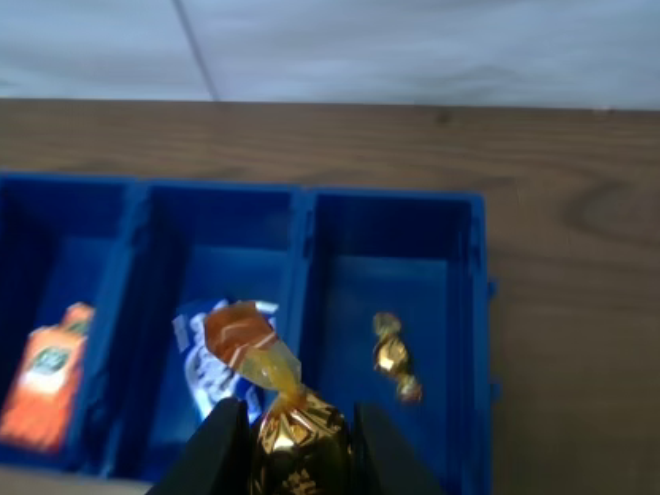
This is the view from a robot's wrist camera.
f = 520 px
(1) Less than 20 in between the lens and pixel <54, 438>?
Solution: yes
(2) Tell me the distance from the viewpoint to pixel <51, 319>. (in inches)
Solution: 13.6
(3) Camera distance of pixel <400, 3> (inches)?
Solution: 12.0
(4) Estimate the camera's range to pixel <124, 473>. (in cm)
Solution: 28.3
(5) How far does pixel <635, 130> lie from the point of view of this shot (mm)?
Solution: 394
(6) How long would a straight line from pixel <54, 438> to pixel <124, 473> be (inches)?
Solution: 1.7
